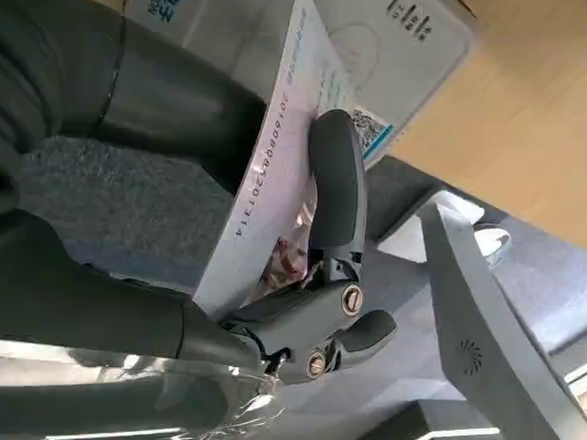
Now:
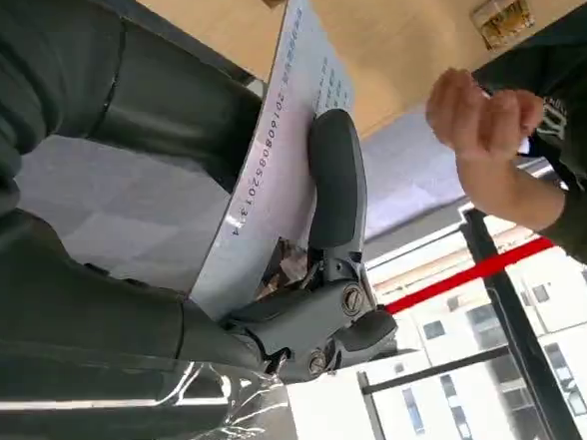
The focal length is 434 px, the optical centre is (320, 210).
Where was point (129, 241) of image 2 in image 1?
[289, 395]
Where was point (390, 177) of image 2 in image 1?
[560, 284]
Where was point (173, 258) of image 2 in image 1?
[331, 408]
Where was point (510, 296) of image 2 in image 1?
out of view
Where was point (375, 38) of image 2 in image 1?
out of view
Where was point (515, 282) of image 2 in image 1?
out of view
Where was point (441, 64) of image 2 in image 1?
out of view
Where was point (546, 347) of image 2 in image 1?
out of view
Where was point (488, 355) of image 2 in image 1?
out of view
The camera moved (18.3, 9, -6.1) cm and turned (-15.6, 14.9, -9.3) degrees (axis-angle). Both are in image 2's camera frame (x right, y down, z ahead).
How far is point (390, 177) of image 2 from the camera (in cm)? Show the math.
Same point in image 1: (560, 284)
Lens distortion: small
With the camera's turn undone = (560, 284) rotated by (15.6, -14.9, 9.3) degrees = (422, 189)
Disparity in x = 422 - 390 = 32 px
Pixels from centre = 422 - 320 = 102 px
Depth = (focal length × move right - pixels from centre × move ahead) / disparity = (434 × 18.3 - 102 × (-6.1)) / 32 = (7942.2 - (-622.2)) / 32 = 8564.4 / 32 = 267.6 cm
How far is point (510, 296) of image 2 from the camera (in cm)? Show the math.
Same point in image 1: out of view, so can't triangulate
Depth by eye ≈ 293.9 cm
